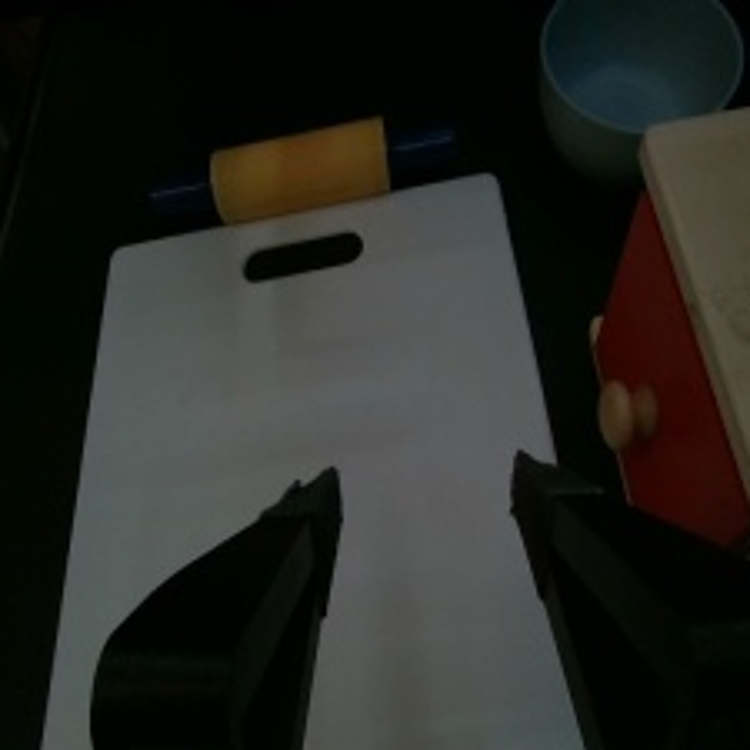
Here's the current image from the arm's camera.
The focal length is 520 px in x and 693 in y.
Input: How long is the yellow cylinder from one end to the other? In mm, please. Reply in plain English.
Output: About 107mm, I think.
